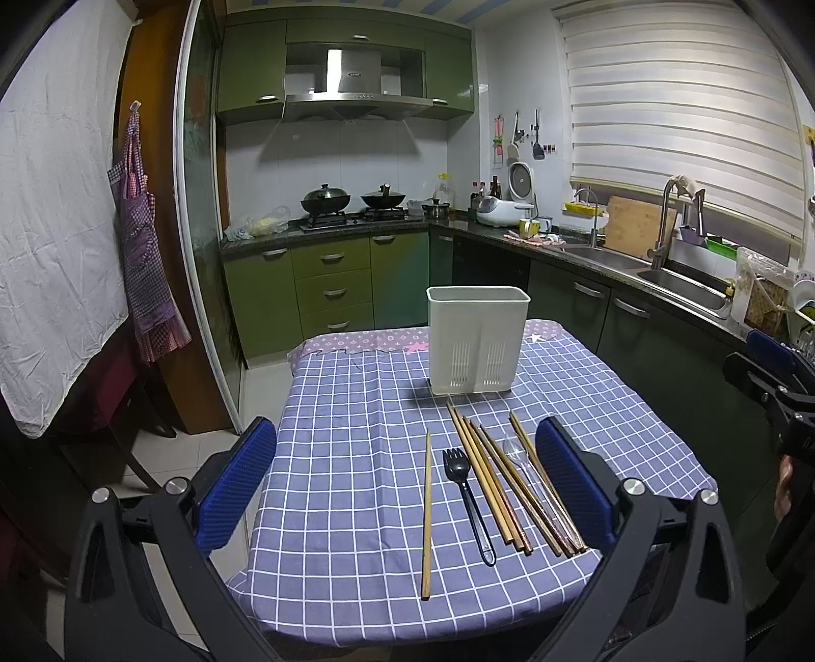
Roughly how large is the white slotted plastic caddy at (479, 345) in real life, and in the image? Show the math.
Physical size ≈ 16.7 cm
Edges: (478, 286), (481, 393)
Apparent size = sqrt((481 - 478)^2 + (393 - 286)^2) = 107 px
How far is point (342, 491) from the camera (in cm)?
32.4
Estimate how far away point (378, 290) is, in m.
1.974
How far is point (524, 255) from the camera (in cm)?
121.5
